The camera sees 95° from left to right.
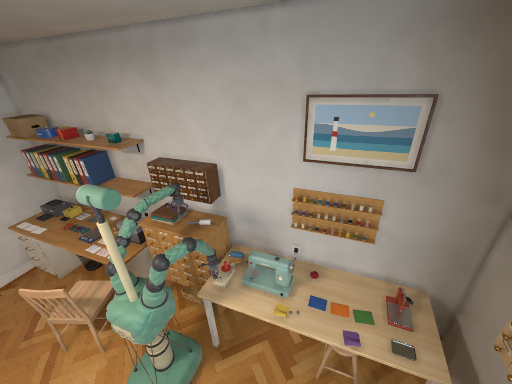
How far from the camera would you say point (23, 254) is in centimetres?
314.3

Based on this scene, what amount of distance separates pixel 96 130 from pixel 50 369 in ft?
7.586

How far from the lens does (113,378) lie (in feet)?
6.757

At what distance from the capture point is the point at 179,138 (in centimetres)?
212.8

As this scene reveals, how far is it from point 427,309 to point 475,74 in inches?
60.75

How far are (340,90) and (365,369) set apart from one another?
2.287 m

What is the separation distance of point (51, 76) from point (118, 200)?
2155mm

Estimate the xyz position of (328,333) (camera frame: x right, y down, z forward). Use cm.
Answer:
(48.8, 95.3, 158.3)

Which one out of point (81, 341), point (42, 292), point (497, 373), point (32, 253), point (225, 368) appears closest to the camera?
point (497, 373)

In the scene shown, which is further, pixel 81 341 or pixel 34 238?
pixel 34 238

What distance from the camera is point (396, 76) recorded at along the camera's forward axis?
1.333 meters

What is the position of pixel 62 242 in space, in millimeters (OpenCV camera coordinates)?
(-2109, 550, 2561)

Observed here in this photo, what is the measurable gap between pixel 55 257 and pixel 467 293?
4322mm

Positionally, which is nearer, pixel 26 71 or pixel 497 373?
pixel 497 373

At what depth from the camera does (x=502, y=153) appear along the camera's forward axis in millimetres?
1307

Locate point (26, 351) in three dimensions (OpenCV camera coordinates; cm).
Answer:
(-224.2, 155.8, 229.5)

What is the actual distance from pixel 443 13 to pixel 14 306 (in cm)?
464.6

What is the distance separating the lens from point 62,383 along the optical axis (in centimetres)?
204.3

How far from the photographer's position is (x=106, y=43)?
1972 millimetres

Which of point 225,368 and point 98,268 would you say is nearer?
point 225,368

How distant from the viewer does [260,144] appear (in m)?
1.847

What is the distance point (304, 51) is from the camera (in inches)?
57.10

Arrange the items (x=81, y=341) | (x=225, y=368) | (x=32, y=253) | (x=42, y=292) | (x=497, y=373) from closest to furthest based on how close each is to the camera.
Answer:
1. (x=497, y=373)
2. (x=42, y=292)
3. (x=225, y=368)
4. (x=81, y=341)
5. (x=32, y=253)
